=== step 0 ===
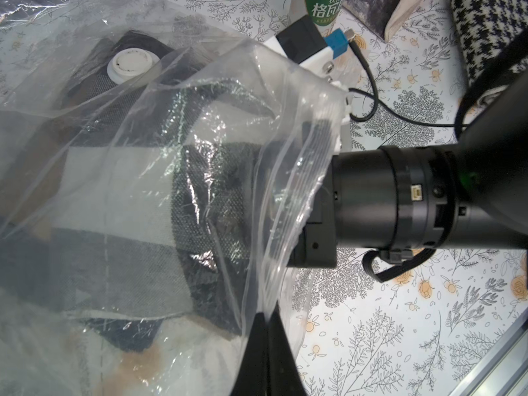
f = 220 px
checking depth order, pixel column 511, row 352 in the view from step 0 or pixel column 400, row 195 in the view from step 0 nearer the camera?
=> pixel column 400, row 195 in the view from step 0
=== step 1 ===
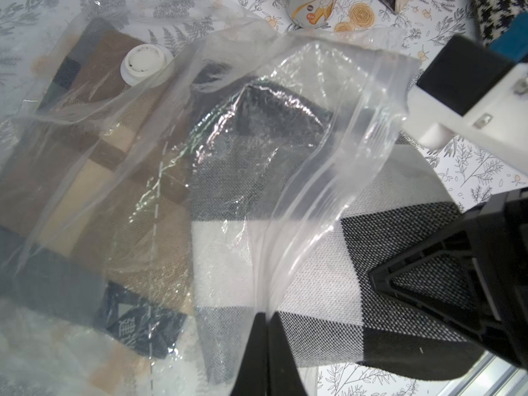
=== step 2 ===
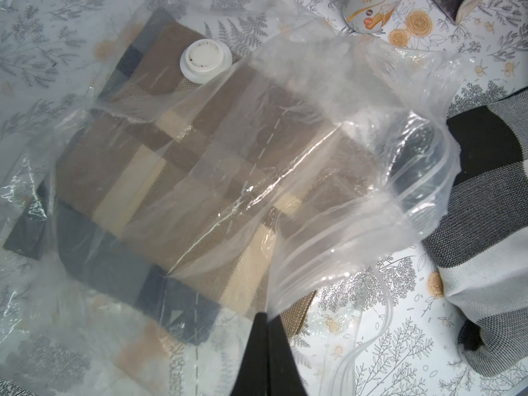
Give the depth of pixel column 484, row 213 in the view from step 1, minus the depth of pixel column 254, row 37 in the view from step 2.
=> -191 mm
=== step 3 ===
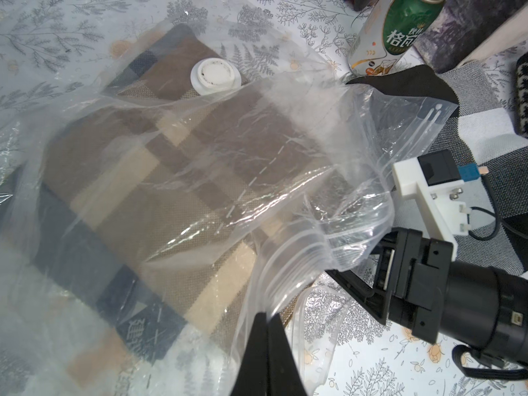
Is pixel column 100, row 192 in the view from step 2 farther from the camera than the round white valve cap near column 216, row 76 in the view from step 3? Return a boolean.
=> false
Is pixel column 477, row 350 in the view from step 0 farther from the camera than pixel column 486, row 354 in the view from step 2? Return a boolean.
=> true
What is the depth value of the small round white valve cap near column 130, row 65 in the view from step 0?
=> 272 mm
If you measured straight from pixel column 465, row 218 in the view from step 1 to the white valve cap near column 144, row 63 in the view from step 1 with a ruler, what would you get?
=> 346 mm
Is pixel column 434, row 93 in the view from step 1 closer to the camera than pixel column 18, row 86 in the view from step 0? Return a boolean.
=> true
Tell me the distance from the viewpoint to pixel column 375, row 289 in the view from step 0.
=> 294 mm
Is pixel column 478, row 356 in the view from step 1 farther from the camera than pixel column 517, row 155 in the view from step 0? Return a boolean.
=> true
